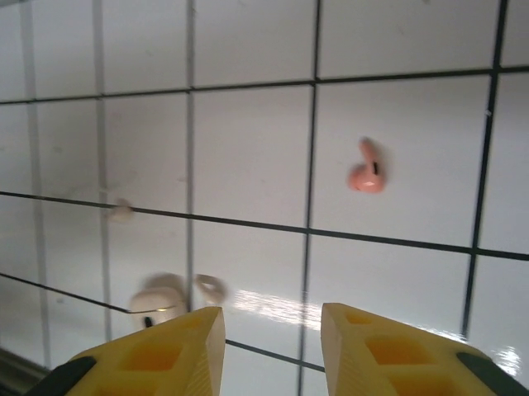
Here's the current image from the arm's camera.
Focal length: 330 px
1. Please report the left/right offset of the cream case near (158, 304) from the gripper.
Probably 8.9 centimetres left.
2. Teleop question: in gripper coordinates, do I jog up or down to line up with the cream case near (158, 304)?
Move down.
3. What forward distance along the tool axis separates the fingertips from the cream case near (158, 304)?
Close to 13.1 centimetres.
